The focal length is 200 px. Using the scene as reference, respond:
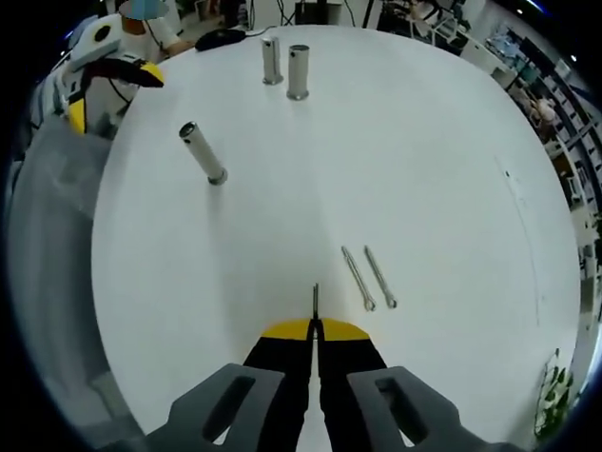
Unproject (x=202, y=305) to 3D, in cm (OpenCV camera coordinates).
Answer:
(-7.7, 6.0, 13.3)

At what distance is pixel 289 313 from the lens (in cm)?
13.3

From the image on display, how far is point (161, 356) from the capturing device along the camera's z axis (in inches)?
4.57

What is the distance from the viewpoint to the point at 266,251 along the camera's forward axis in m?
0.146

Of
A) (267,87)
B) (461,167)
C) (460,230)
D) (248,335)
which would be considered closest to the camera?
(248,335)

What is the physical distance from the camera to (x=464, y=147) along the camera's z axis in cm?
18.6

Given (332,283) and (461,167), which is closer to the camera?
(332,283)

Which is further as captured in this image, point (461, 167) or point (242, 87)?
point (242, 87)

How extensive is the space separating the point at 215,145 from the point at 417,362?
271 millimetres

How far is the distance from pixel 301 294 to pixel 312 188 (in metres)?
0.083

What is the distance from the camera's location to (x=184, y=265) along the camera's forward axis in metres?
0.142

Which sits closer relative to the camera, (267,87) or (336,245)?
(336,245)

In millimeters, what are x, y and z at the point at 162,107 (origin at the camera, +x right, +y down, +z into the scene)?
(-206, -174, 204)

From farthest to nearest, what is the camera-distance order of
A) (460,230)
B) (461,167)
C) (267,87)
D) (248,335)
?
1. (267,87)
2. (461,167)
3. (460,230)
4. (248,335)

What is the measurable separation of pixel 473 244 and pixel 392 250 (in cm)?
10.1

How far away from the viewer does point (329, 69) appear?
22.0 cm

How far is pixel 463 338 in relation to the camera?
12.1 centimetres

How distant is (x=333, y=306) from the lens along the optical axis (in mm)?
134

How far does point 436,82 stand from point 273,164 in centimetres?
35.2

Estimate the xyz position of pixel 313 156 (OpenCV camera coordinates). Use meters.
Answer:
(0.011, -0.061, 0.171)

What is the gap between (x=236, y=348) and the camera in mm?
124

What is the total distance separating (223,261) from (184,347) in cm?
8.3

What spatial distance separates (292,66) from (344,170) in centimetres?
12.1
